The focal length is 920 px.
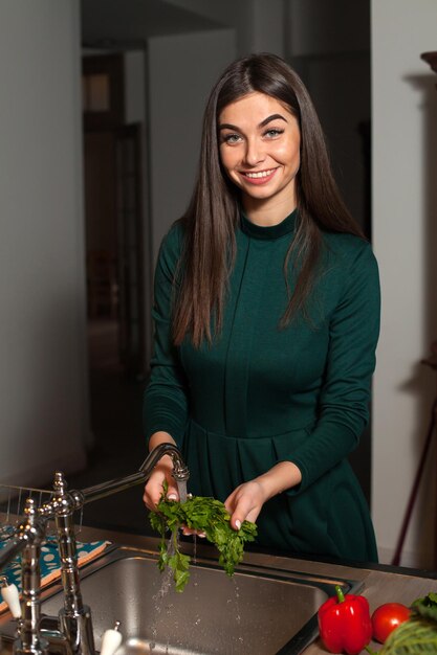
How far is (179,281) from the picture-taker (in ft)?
6.64

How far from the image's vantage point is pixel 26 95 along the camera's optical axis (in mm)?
5129

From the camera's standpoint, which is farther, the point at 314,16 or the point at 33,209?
the point at 314,16

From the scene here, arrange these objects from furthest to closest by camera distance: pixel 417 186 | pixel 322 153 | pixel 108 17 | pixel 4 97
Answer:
1. pixel 108 17
2. pixel 4 97
3. pixel 417 186
4. pixel 322 153

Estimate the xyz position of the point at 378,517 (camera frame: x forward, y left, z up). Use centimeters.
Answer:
(394, -68, -81)

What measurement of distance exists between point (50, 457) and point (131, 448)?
773 mm

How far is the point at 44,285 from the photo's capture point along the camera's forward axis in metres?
5.29

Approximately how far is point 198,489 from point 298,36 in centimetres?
601

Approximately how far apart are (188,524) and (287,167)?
0.73 meters

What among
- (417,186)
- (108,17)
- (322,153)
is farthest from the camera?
(108,17)

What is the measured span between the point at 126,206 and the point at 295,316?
6.98 metres

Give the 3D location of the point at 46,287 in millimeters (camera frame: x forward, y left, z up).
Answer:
(5305, 987, 232)

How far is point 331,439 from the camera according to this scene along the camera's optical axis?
5.85ft

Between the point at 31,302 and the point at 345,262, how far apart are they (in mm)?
3539

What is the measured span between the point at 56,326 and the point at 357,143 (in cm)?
347

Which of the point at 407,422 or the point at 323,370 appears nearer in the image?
the point at 323,370

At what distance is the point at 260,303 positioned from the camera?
194 cm

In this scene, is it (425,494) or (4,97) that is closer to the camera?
(425,494)

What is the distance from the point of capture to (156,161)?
7676 mm

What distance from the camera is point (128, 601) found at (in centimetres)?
172

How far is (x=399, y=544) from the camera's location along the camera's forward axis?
3.86 m

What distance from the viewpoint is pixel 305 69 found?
7520 millimetres

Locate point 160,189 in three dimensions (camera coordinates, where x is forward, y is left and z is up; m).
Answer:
(7.68, 0.48, 1.14)
